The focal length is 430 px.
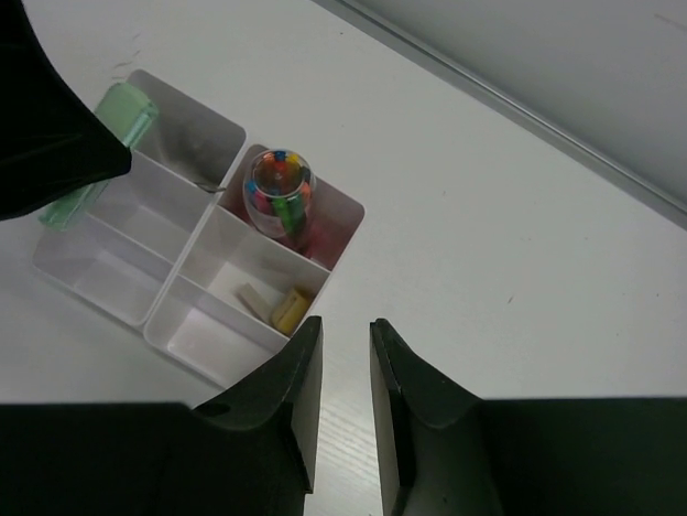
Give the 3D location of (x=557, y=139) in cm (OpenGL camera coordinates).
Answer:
(27.6, 15.3, -55.0)

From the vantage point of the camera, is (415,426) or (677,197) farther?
(677,197)

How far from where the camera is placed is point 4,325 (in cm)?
34.9

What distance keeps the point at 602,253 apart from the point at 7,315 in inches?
23.22

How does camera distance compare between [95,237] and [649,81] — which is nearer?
[95,237]

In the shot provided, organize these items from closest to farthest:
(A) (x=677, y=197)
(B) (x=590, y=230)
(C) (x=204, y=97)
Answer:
(C) (x=204, y=97) → (B) (x=590, y=230) → (A) (x=677, y=197)

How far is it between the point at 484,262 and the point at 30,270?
42.4 centimetres

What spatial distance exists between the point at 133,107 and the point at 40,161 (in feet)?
0.203

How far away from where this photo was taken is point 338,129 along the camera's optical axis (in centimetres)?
47.7

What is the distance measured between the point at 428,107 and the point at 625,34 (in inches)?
8.64

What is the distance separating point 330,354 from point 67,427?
1.205ft

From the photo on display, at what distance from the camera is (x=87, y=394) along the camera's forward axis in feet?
1.128

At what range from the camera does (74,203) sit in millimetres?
225

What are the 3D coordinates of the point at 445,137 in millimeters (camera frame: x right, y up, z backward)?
(118, 140, -501)

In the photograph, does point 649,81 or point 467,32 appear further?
point 467,32

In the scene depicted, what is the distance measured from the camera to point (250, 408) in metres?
0.074

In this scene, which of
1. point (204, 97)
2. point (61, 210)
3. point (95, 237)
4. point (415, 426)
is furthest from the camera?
point (204, 97)

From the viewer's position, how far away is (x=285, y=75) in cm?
48.8

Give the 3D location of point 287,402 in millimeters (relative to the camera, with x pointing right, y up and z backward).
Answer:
(-10, -27, -81)

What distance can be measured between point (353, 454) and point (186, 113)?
0.304 meters

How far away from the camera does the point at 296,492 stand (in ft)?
0.305

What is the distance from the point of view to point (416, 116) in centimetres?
50.4

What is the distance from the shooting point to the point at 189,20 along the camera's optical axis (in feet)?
1.602
